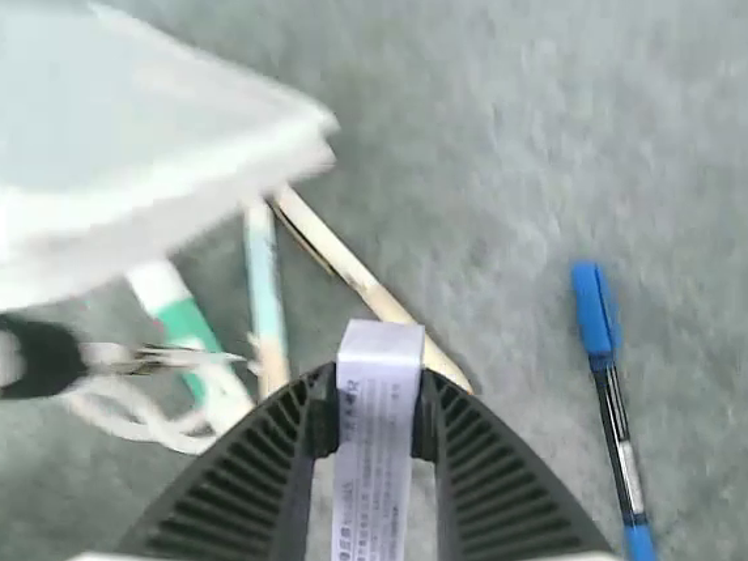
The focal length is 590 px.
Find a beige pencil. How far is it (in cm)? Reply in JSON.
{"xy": [313, 232], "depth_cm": 27.5}
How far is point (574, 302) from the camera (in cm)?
28.0
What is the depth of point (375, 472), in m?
0.13
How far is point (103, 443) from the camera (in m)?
0.27
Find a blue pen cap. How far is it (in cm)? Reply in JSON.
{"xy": [594, 300], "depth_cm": 27.1}
